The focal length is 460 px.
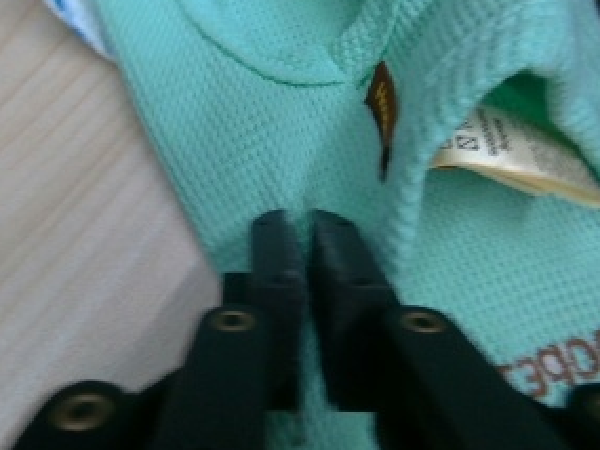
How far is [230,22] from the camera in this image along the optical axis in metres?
0.12

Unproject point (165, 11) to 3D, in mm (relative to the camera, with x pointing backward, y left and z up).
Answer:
(-120, 36, 58)

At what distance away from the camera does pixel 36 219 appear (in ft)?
0.37

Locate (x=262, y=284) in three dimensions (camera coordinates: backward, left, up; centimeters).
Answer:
(-7.5, 0.6, -1.0)

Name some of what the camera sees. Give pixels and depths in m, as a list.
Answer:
- mint-green garment (489, 274): 0.101 m

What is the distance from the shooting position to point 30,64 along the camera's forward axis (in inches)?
5.06

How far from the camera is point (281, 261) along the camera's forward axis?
0.266 feet

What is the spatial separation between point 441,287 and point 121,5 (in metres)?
0.11

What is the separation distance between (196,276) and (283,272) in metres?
0.04

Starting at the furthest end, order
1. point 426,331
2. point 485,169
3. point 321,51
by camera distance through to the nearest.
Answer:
point 321,51
point 485,169
point 426,331

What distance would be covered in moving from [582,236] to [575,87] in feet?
0.11

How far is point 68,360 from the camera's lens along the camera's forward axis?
0.10 meters

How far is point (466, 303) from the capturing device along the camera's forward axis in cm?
9.9

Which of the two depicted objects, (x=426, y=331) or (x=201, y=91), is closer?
(x=426, y=331)

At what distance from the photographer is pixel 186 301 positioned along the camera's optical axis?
11.0cm

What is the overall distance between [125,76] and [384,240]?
7.9 cm

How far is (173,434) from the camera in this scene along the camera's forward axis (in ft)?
0.16
